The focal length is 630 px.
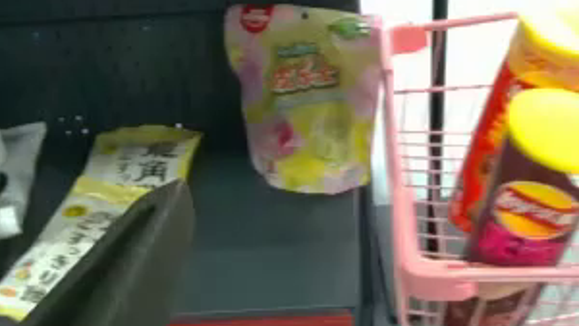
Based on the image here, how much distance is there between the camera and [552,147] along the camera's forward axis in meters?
0.337

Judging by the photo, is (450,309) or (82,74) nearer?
(450,309)

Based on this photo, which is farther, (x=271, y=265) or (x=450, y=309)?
(x=271, y=265)

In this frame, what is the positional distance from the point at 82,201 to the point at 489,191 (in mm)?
518

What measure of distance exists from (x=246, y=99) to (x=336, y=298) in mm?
249

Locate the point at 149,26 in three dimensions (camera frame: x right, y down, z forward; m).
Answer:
(-0.153, -0.151, 0.762)

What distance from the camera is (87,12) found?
0.755 metres

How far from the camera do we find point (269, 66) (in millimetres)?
708

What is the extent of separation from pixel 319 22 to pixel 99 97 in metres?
0.311

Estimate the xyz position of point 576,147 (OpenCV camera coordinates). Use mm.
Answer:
(158, -9, 335)

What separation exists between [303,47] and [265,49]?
43 millimetres

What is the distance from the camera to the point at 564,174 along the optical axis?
33.4cm

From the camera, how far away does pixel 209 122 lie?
0.847m

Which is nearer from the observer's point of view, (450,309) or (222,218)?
(450,309)

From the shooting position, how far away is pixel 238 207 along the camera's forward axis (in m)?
0.754

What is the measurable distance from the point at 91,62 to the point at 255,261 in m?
0.314

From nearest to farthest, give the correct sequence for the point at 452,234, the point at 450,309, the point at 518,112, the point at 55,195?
1. the point at 518,112
2. the point at 450,309
3. the point at 452,234
4. the point at 55,195

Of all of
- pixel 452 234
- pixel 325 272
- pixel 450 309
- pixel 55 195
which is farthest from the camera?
pixel 55 195

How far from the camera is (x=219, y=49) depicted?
772 mm

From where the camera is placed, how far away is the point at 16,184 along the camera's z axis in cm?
79.6

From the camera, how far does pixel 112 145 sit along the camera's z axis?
0.833 m

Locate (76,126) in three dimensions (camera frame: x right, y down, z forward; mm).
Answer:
(-269, -43, 870)

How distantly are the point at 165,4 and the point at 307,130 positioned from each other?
20.7 centimetres
